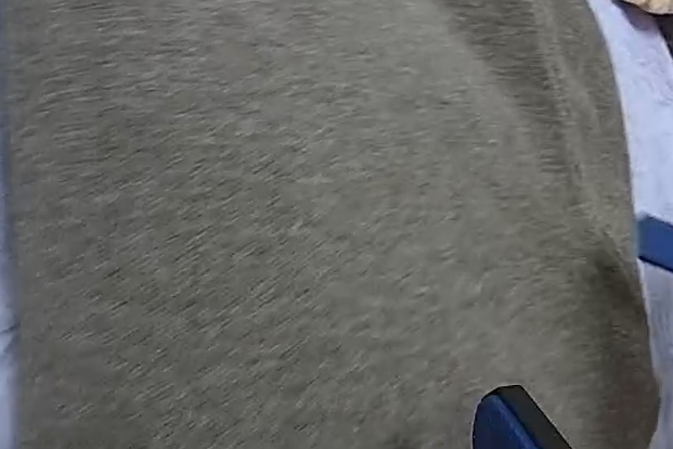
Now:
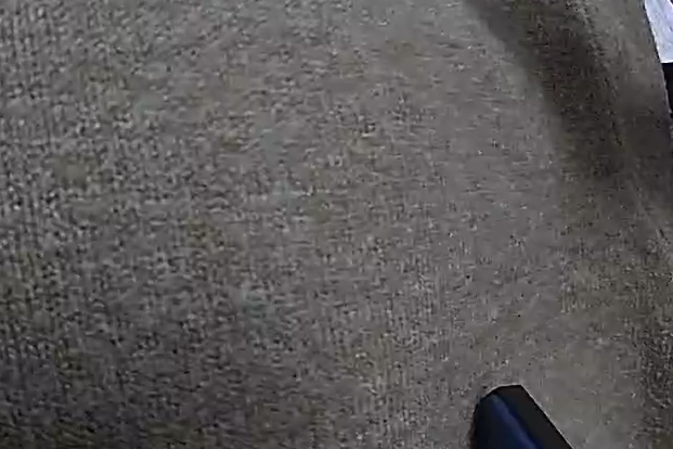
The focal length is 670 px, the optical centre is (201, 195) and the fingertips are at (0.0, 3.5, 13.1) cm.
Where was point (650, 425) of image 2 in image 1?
[607, 406]
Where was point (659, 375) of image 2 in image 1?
[613, 364]
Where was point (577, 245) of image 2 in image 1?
[548, 255]
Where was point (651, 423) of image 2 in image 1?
[608, 404]
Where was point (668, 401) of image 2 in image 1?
[621, 386]
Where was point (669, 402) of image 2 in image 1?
[622, 387]
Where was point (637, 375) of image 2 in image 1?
[597, 363]
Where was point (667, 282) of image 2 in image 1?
[619, 290]
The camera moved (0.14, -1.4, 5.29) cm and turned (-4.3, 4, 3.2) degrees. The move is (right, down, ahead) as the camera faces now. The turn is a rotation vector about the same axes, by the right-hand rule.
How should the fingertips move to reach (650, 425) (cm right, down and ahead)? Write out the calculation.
Same point in image 1: (607, 406)
Lens distortion: too large to triangulate
Depth by eye: about 13.8 cm
Right of the camera: about 11.7 cm
Down from the camera: about 6.0 cm
From the fingertips = (right, down, depth) - fingertips = (11.7, 6.0, 13.8) - (0.0, 3.5, 13.1) = (11.7, 2.5, 0.7) cm
If I closed now, would that point be between the fingertips? no
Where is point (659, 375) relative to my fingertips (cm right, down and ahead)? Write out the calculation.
Same point in image 1: (613, 364)
Lens distortion: too large to triangulate
Depth by eye: about 13.9 cm
Right of the camera: about 11.9 cm
Down from the camera: about 4.7 cm
From the fingertips = (right, down, depth) - fingertips = (11.9, 4.7, 13.9) - (0.0, 3.5, 13.1) = (11.9, 1.2, 0.8) cm
If I closed now, would that point be between the fingertips? no
